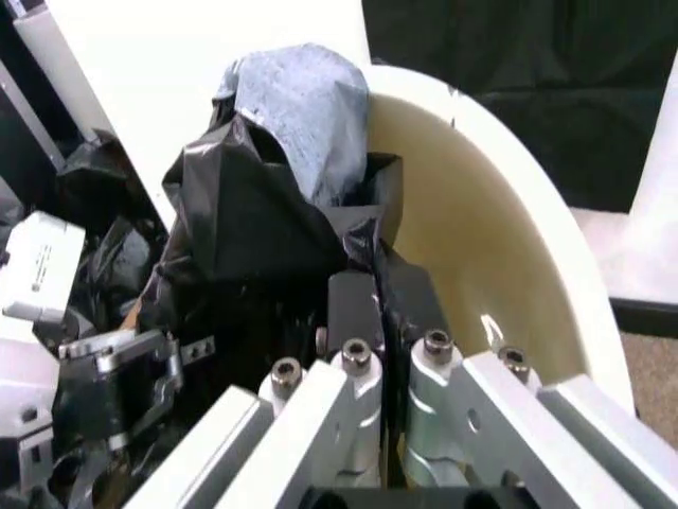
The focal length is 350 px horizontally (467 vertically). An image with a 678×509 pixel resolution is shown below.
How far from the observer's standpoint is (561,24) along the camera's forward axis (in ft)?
1.13

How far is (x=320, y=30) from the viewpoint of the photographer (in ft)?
1.55

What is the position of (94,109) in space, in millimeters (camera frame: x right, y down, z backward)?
(-668, -306, -957)

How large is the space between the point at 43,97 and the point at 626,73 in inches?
53.09

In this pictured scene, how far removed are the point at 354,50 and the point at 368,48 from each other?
19 millimetres

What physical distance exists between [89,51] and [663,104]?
89.0 cm

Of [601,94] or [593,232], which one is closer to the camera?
[601,94]

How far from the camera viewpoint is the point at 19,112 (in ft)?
3.07

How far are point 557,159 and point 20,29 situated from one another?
1256 millimetres

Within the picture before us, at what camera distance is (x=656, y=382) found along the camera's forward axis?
496 mm

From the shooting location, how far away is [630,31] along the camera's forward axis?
1.068 ft

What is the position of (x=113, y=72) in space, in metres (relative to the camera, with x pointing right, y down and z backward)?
(-0.421, -0.263, -0.654)

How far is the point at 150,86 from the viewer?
0.64m

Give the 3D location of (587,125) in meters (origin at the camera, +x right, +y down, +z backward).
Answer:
(0.284, -0.109, -0.380)

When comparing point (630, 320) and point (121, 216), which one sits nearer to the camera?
point (630, 320)

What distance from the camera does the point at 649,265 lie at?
1.581 feet

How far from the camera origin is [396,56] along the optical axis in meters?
0.41

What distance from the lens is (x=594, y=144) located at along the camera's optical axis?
1.273 ft

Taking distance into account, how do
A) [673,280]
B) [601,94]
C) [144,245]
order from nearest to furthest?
[601,94], [673,280], [144,245]

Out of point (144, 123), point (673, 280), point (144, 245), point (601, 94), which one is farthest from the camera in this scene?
point (144, 245)

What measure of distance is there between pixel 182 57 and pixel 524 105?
0.52 metres

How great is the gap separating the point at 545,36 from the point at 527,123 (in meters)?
0.07

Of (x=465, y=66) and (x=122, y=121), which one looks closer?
(x=465, y=66)
